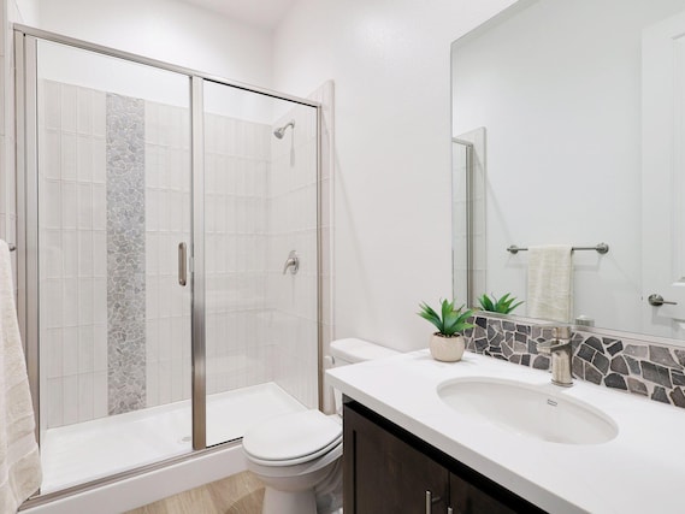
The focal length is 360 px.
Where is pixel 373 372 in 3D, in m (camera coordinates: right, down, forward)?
(0.09, 0.34, 1.06)

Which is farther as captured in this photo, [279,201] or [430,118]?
[279,201]

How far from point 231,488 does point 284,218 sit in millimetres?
1480

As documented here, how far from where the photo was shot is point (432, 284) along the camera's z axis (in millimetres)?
1474

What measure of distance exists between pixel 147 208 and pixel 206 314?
2.35 ft

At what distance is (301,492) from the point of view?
4.70 feet

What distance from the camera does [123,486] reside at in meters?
1.64

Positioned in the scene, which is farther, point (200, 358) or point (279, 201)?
point (279, 201)

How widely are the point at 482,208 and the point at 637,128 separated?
1.56ft

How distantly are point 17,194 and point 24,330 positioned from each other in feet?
1.83

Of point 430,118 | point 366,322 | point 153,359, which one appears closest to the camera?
point 430,118

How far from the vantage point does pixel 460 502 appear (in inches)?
26.7

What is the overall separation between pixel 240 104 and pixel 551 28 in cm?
158

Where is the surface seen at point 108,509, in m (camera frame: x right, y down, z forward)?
(-1.02, 1.11, 1.60)

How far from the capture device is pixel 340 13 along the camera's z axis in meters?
2.04

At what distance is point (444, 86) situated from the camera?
4.60ft

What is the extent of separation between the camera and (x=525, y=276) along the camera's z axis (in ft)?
3.77

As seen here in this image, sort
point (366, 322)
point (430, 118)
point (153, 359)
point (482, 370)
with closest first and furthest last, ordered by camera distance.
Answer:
point (482, 370)
point (430, 118)
point (366, 322)
point (153, 359)

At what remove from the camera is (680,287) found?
2.69ft

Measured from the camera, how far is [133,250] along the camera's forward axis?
2.16 meters

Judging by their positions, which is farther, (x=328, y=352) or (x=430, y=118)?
(x=328, y=352)

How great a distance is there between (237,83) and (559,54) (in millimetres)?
1564

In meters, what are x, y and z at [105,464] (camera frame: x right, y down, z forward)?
(-1.15, 1.00, 1.77)
